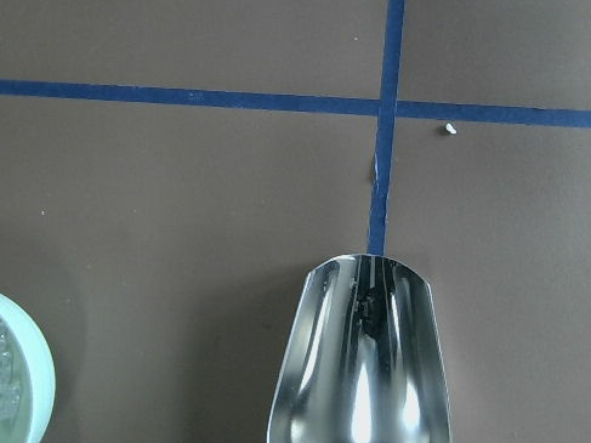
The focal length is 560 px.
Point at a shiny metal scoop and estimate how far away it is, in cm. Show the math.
Position in the image: (359, 419)
Edge pixels: (278, 381), (444, 381)
Apparent size = 444 − 278 = 166 px
Real size ≈ 9.1 cm
Distance from the camera = focal length × real size ÷ apparent size = 560 × 9.1 ÷ 166 = 30.7 cm
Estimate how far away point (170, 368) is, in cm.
34.9
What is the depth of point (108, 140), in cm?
35.8
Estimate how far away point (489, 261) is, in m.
0.329
